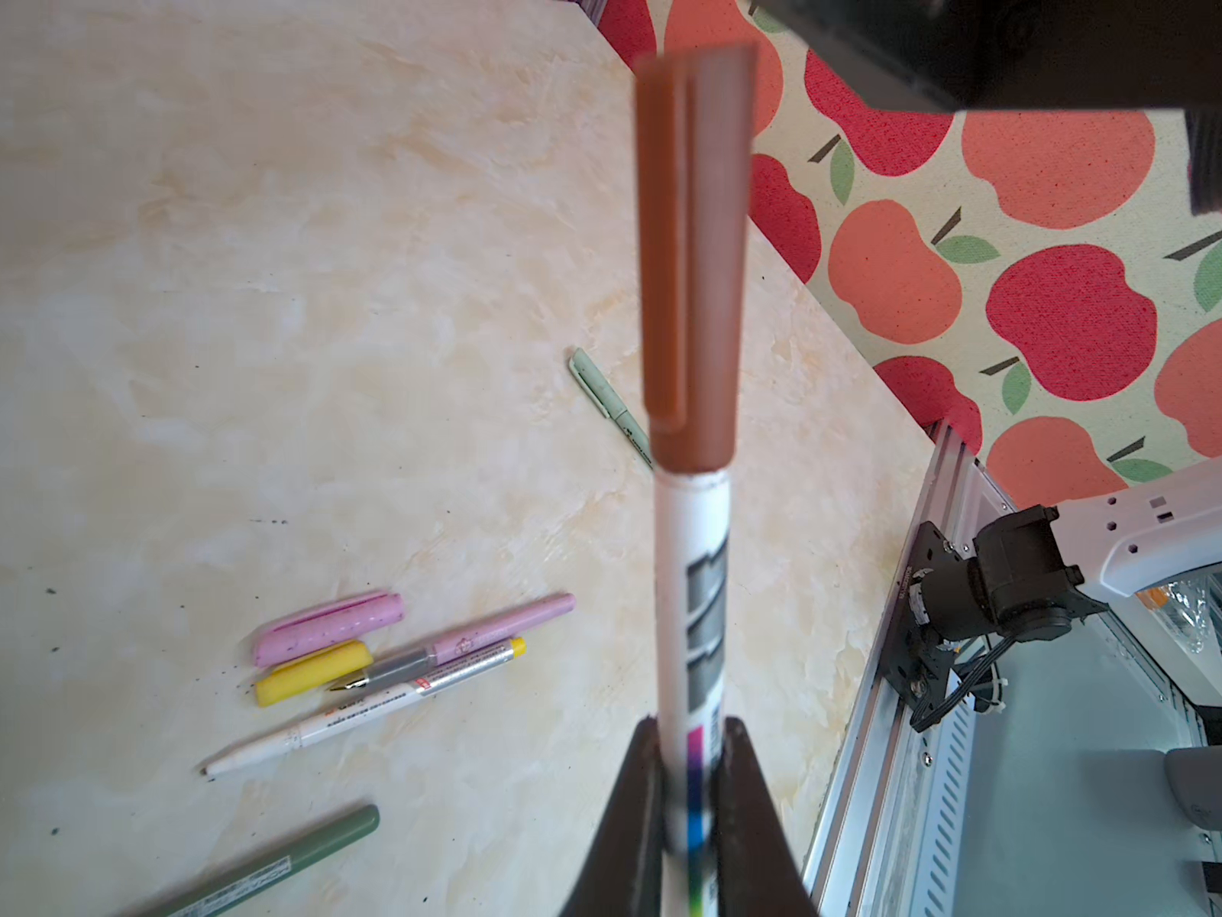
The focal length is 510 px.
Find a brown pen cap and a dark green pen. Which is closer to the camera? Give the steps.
Brown pen cap: at (695, 87), depth ≈ 4.5 cm
Dark green pen: at (242, 883), depth ≈ 18.9 cm
Compare the depths: 4.5 < 18.9
Closer: brown pen cap
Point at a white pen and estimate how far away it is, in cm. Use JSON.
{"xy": [374, 704], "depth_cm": 23.5}
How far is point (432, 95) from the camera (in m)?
0.437
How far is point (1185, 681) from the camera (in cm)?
75.6
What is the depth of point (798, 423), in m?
0.526
